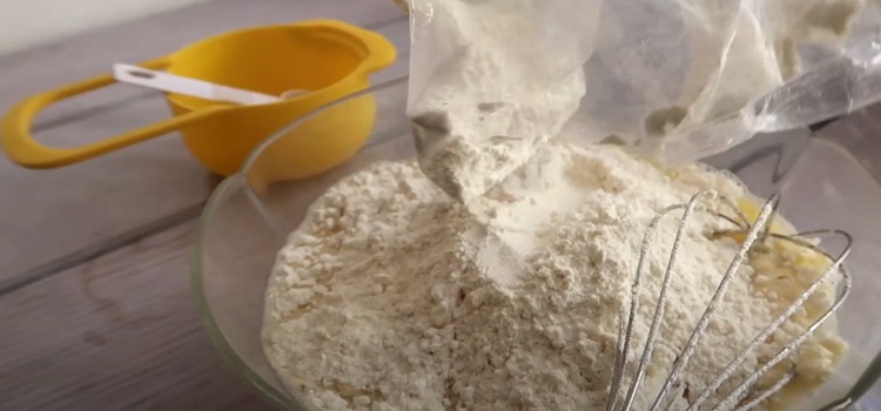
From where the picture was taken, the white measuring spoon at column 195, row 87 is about 58.2 cm away.
